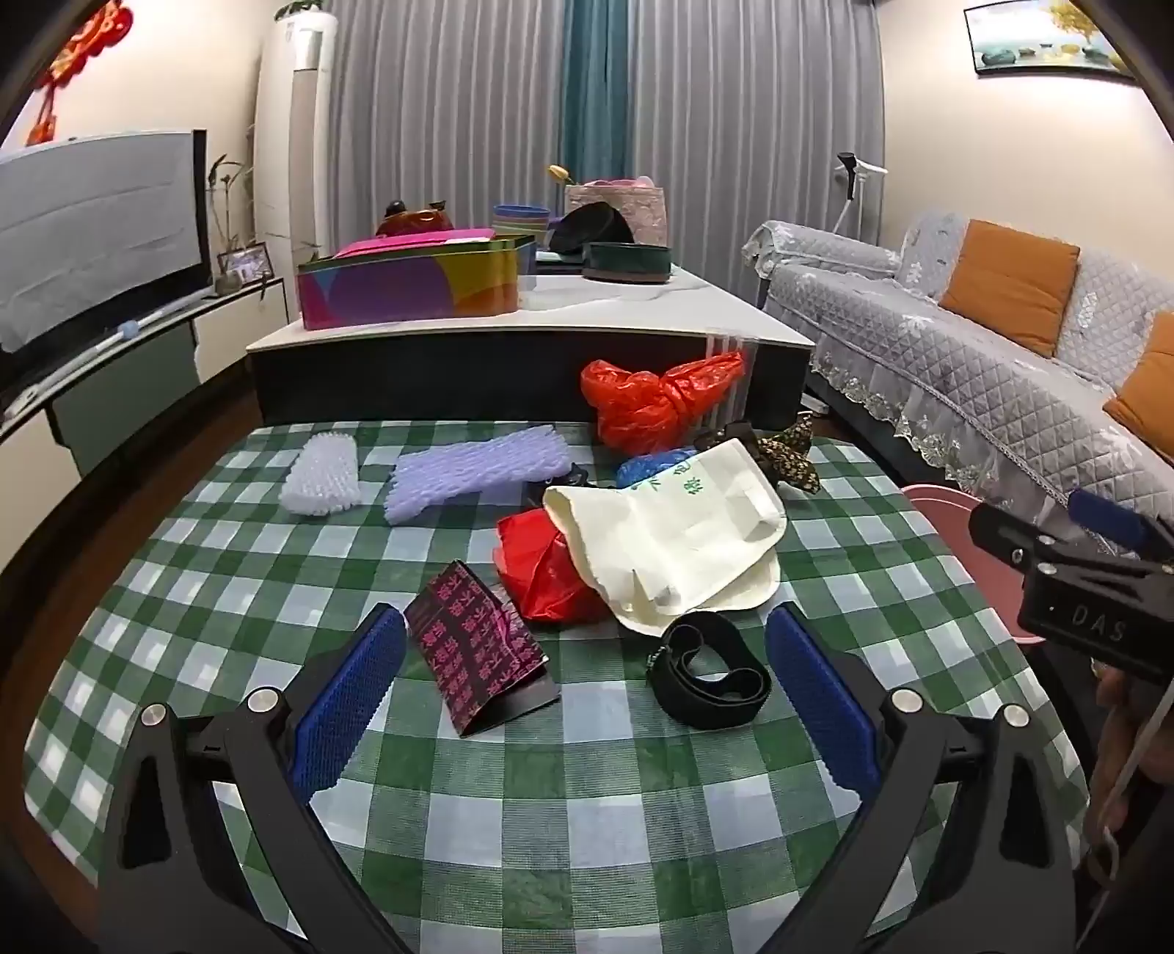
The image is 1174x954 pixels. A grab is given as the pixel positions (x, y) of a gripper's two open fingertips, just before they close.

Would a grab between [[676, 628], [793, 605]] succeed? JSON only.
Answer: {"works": false, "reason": "finger_hits_object"}

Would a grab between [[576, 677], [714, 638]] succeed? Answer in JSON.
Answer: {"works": false, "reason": "finger_hits_object"}

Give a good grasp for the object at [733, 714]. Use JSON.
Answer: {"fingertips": [[631, 718], [767, 646]]}

